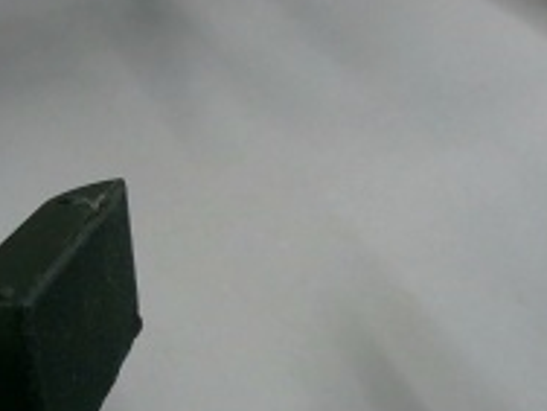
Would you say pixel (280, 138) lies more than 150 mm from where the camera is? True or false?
True
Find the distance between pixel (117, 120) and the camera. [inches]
9.9 in
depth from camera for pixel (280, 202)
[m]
0.209 m
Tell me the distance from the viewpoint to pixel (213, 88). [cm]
25.4 cm
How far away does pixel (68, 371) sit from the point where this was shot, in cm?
7.8 cm
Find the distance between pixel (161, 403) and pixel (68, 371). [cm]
9.7 cm
